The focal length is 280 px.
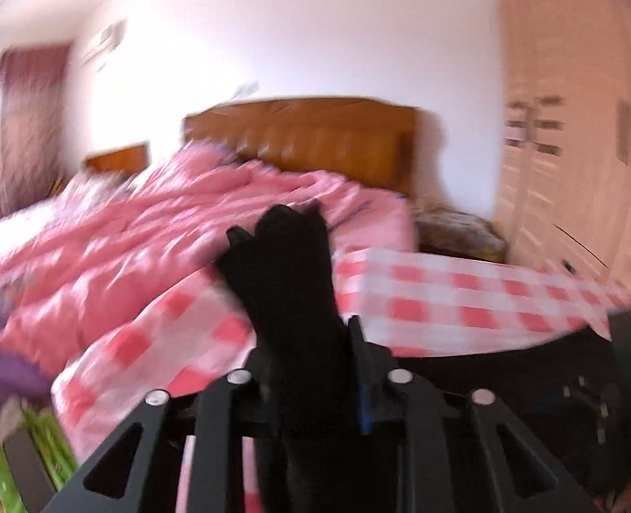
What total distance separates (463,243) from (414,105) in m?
0.94

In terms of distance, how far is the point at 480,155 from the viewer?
1.50 meters

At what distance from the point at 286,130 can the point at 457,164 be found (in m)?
1.16

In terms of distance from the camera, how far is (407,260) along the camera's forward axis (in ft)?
1.79

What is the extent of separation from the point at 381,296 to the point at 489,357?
0.663 feet

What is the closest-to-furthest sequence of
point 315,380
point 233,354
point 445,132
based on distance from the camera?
point 315,380, point 233,354, point 445,132

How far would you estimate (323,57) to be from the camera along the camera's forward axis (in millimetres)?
1524

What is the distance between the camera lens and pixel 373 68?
1475 mm

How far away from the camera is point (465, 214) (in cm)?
162.5

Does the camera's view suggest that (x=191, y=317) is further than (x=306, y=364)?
Yes

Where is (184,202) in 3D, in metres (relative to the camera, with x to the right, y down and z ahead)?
(-0.533, -0.220, 1.016)

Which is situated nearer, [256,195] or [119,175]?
[256,195]

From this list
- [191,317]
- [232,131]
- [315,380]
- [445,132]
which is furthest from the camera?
[232,131]

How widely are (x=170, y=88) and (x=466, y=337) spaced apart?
2.71 meters

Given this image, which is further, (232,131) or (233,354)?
(232,131)

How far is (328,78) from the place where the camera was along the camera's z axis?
1580 millimetres

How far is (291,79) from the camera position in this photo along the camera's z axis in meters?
1.64

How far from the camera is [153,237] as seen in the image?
2.355 ft

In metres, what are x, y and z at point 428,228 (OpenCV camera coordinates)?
(0.629, -0.158, 1.435)

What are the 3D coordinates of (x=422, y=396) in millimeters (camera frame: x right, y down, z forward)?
(30, 39, 65)

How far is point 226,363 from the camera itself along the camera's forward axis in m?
0.31

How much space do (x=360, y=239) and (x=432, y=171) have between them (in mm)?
1088

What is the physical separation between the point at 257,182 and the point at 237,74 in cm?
108.6
